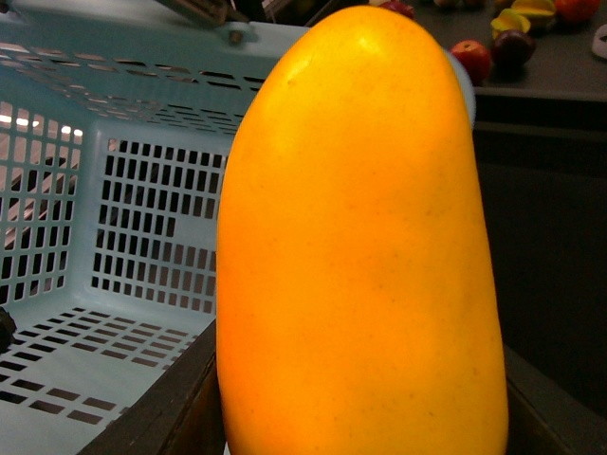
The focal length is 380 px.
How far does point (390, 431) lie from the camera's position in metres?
0.060

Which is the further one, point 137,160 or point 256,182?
point 137,160

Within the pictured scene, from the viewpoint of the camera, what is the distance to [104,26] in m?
0.194

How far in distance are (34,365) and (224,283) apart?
334mm

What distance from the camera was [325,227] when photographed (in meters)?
0.063

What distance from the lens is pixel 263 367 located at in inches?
2.56

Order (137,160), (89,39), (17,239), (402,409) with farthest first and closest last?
(137,160) → (17,239) → (89,39) → (402,409)

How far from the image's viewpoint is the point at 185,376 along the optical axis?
0.071m

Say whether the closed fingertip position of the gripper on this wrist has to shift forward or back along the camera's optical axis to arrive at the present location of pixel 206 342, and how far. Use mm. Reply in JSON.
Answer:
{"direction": "back", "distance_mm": 20}

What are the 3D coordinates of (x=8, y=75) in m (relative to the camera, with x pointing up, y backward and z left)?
(0.124, -0.296, 0.234)

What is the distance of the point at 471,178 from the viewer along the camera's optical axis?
6.8cm

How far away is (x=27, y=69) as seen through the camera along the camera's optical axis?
0.930 ft

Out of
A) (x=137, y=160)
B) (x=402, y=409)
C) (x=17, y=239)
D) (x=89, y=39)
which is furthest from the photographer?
(x=137, y=160)

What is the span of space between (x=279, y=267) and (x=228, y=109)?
0.252 meters

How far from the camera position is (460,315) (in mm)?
64

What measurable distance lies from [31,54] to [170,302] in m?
0.270

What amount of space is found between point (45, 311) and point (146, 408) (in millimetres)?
408

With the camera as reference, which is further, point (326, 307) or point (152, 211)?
point (152, 211)

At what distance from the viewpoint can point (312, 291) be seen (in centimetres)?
6.3

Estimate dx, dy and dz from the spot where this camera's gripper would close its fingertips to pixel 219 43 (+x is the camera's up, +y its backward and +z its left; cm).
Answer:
(11.9, -9.1, 5.1)

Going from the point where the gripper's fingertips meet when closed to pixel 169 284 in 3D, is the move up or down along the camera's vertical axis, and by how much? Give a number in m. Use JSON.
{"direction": "down", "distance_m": 0.038}

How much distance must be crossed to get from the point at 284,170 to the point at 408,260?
0.026 m

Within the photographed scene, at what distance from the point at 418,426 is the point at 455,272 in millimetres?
26

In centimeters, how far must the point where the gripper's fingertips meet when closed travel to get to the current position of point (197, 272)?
35.0

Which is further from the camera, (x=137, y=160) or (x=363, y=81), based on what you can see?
(x=137, y=160)

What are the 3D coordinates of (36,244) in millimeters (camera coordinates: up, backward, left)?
(-12, -379, 271)

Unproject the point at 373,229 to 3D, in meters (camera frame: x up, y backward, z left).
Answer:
(0.000, -0.063, -0.011)
